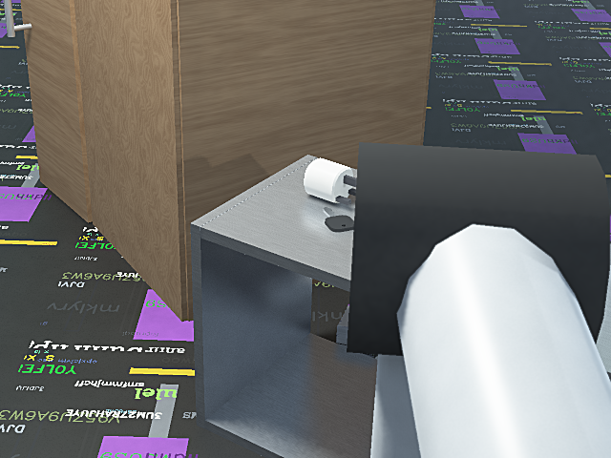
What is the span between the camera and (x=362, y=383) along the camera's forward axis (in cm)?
110.2

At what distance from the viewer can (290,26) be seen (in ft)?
3.685

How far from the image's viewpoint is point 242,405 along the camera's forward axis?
41.75 inches

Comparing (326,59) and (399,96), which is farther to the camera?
(399,96)

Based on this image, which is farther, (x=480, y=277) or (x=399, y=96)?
(x=399, y=96)

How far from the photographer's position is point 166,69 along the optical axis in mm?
1083

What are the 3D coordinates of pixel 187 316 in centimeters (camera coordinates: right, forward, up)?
(-14.6, 122.3, -10.8)

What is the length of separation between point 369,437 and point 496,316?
2.131ft

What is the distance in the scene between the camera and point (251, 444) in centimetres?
101.0

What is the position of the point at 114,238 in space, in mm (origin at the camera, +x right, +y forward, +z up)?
(-267, 1375, -13)

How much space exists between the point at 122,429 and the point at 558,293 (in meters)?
0.712

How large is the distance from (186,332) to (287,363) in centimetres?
14.6

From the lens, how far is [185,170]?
1.128m

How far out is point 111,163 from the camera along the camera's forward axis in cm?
131.3

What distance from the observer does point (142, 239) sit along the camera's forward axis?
1276 mm

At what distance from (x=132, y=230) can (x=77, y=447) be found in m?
0.366

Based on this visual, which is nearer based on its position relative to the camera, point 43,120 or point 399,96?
point 399,96
